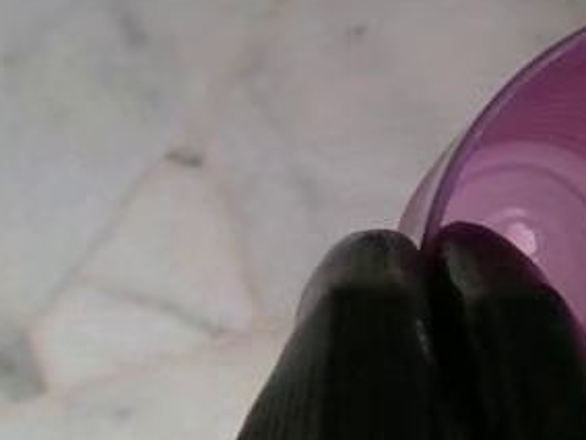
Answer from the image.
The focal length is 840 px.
Prompt: For this image, determine the depth of pixel (294,9).
Response: 73.7 cm.

Prompt: Camera-to-pixel (537,21) range?
Response: 69.7 cm.

Prompt: What is the true 3D distance from pixel (164,261) to pixel (294,9)?
Response: 24.6 cm.

Prompt: how far is it pixel (184,21) to pixel (89,244)
Response: 21.5 cm.

Prompt: Would pixel (184,21) be more than 40 cm from the camera in this shot? True or false?
Response: True.

Prompt: Can you tell how far pixel (164,261) is from the camera?
Response: 72.5 cm.

Prompt: Measure the straight-line distance from pixel (157,79) to pixel (537,21).
Response: 33.5 cm.

